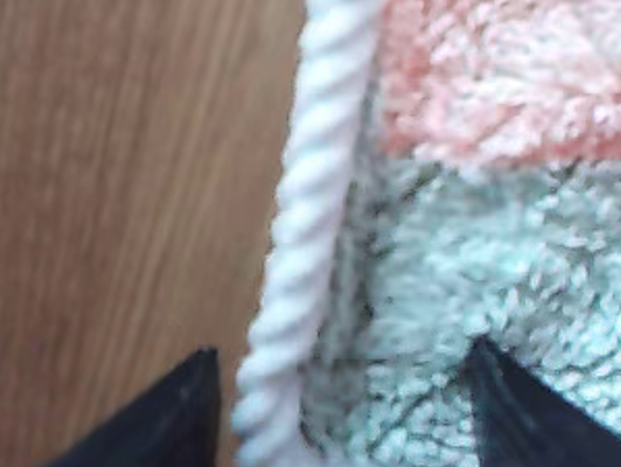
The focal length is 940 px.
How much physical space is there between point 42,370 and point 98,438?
51 mm

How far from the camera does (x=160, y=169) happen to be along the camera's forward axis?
144 millimetres

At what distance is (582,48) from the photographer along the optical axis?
0.411ft

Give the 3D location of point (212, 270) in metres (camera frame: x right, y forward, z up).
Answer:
(-0.015, 0.146, -0.006)

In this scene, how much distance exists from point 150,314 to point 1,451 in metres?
0.035

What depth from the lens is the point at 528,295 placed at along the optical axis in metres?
0.134

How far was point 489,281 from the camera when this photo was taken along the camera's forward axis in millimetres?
133

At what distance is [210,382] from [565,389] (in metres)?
0.052

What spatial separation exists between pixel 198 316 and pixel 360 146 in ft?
0.129

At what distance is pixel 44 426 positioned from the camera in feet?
0.507

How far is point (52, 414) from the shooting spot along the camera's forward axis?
6.06 inches

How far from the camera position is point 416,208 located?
0.132 m

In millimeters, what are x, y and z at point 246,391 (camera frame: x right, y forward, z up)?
(-9, 131, -22)

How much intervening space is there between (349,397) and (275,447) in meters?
0.013

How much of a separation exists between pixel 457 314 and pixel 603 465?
40 millimetres

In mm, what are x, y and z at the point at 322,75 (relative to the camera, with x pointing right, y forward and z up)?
(2, 126, 21)

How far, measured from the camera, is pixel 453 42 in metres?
0.127

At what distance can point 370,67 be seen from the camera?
0.419ft
